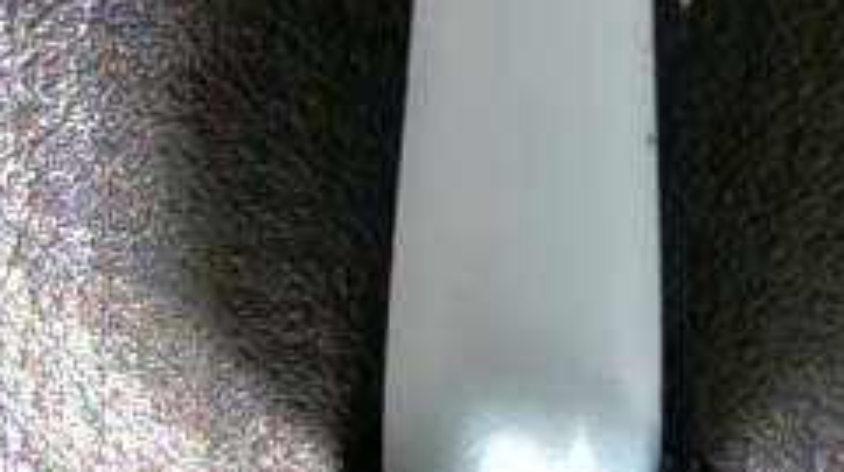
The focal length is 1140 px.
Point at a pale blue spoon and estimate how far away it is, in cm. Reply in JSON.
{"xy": [530, 43], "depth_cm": 7.9}
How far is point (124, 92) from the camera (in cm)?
8.3
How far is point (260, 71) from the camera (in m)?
0.083
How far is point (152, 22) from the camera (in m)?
0.081
